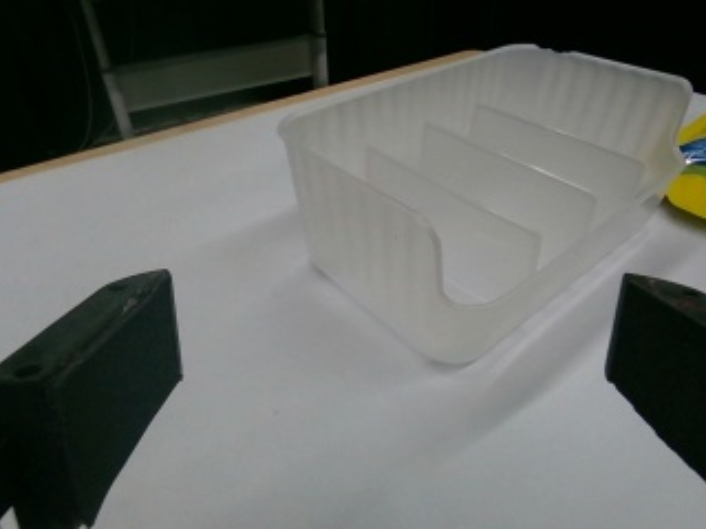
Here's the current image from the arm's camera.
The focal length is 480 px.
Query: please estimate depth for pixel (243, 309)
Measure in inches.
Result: 10.9 inches
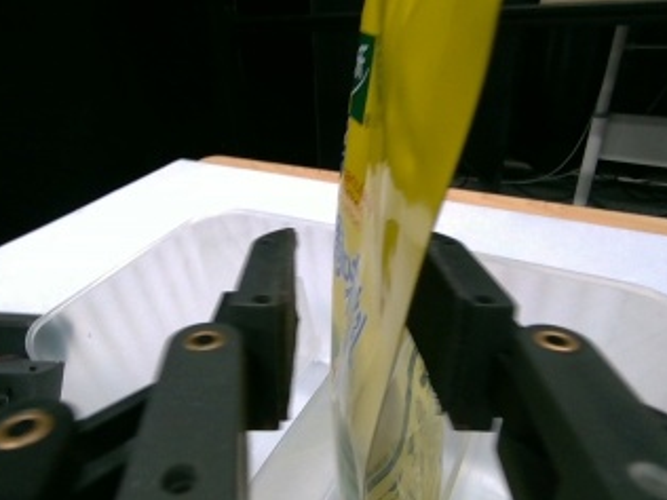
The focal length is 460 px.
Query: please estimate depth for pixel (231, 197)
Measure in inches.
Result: 19.4 inches
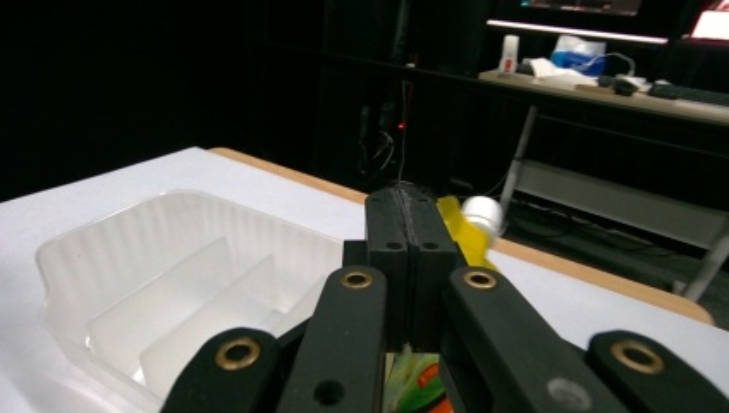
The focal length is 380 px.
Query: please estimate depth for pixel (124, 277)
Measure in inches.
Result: 12.1 inches
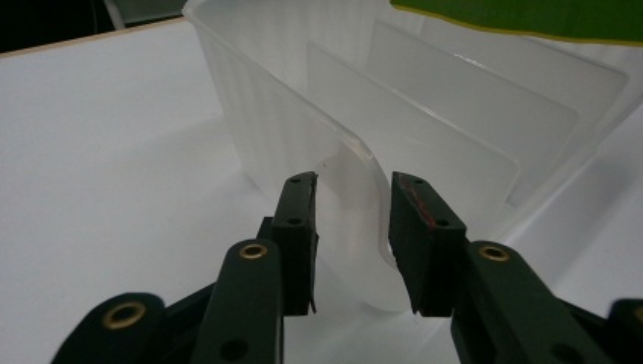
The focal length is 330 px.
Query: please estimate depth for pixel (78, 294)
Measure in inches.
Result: 5.6 inches
